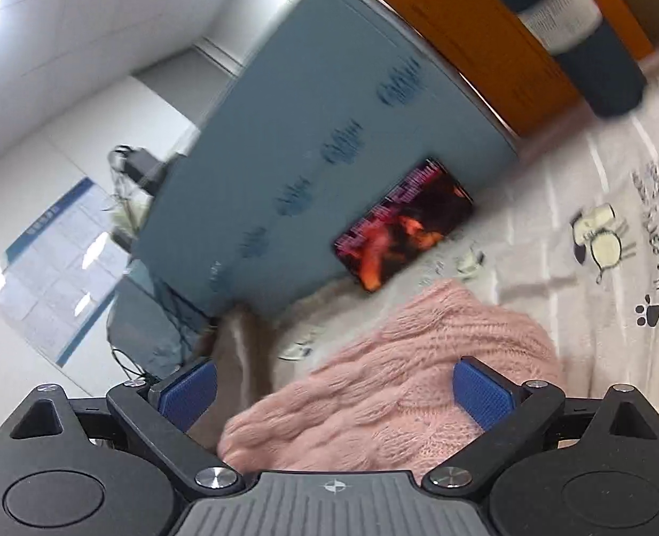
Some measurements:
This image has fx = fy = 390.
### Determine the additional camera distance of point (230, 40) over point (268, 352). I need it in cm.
about 309.2 centimeters

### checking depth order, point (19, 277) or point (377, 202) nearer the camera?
point (377, 202)

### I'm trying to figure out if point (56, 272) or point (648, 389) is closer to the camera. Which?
point (648, 389)

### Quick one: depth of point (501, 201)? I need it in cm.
about 33.4 centimeters

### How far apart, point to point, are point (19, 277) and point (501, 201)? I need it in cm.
about 250.8 centimeters

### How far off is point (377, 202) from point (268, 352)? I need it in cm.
about 22.3 centimeters

